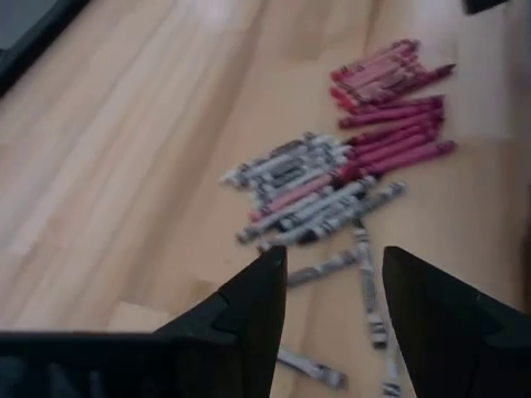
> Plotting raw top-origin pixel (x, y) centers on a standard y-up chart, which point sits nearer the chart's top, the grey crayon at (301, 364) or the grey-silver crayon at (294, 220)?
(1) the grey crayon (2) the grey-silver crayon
1
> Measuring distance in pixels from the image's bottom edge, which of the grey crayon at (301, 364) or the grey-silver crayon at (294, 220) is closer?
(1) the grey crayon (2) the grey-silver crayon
1
